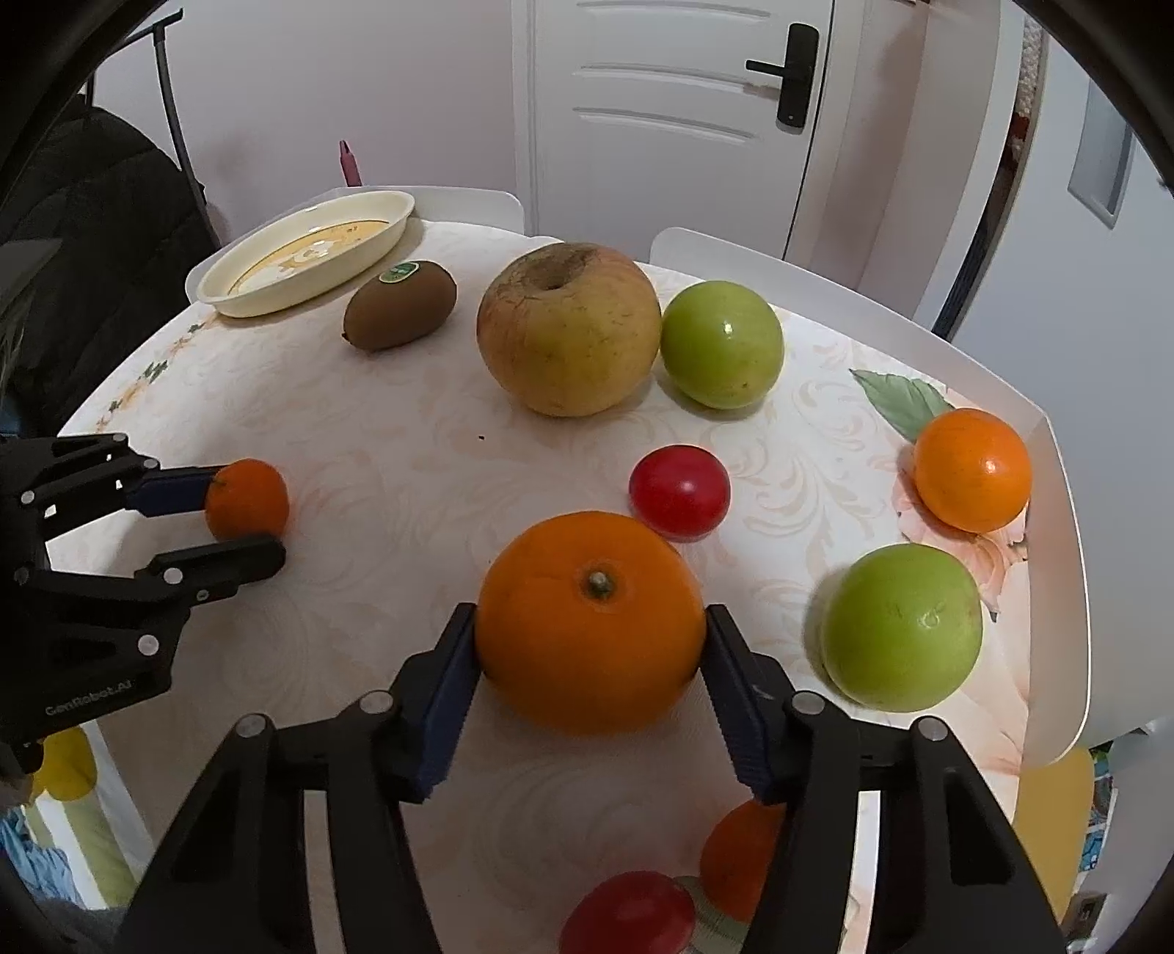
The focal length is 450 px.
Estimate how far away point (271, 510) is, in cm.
12.2
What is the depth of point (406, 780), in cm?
6.0
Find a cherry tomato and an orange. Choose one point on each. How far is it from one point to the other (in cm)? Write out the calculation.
Cherry tomato: at (679, 488), depth ~ 13.3 cm
Orange: at (588, 607), depth ~ 9.2 cm
Offset in the image plane ~ 3.7 cm
Depth offset = 13.3 - 9.2 = 4.1 cm
Straight-line distance = sqrt(offset in the image plane**2 + depth offset**2) = sqrt(3.7**2 + 4.1**2) = 5.5 cm
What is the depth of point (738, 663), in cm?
8.8
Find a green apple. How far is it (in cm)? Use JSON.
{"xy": [902, 621], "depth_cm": 9.1}
